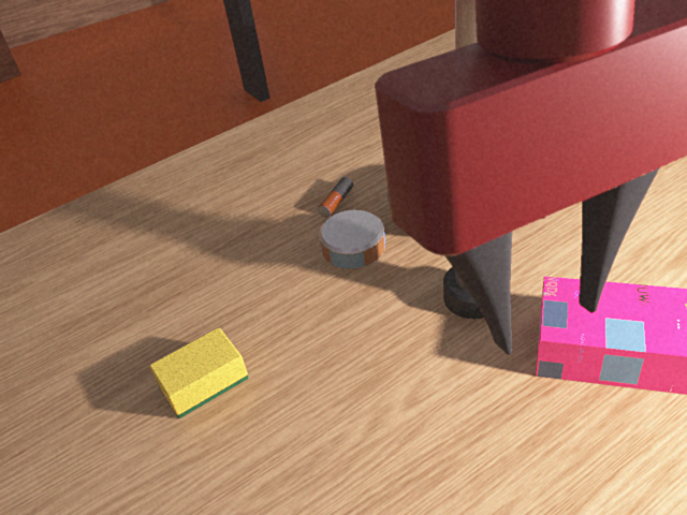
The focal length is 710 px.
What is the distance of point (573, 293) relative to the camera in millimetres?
753

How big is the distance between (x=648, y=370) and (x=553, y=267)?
198 millimetres

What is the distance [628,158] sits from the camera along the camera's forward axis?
264 mm

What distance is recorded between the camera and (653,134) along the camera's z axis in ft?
0.865

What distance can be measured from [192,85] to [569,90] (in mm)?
2766

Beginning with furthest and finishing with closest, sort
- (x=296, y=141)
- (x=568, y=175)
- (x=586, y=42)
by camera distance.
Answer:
(x=296, y=141) > (x=568, y=175) > (x=586, y=42)

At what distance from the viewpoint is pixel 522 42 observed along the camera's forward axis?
0.227m

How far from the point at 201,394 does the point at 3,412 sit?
23.5cm

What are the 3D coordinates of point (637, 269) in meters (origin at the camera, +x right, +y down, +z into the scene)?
(0.353, 0.015, 0.849)

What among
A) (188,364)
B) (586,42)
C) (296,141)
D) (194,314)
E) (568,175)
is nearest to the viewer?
(586,42)

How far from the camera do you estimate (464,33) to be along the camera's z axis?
570 millimetres

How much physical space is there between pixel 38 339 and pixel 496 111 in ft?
2.607

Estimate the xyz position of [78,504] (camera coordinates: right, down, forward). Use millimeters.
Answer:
(-263, 246, 701)

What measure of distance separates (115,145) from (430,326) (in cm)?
203.8

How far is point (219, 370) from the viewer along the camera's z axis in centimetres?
75.9

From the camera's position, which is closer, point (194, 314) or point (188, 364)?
point (188, 364)

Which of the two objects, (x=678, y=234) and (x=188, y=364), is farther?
(x=678, y=234)

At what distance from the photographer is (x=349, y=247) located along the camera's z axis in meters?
0.885

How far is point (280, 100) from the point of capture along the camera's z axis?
267.0cm

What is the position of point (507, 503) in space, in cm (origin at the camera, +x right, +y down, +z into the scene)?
(15.1, 22.8, 65.2)

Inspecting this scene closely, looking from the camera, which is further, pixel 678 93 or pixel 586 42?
pixel 678 93

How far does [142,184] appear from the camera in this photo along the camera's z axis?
43.40 inches

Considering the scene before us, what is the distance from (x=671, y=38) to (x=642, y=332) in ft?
1.700
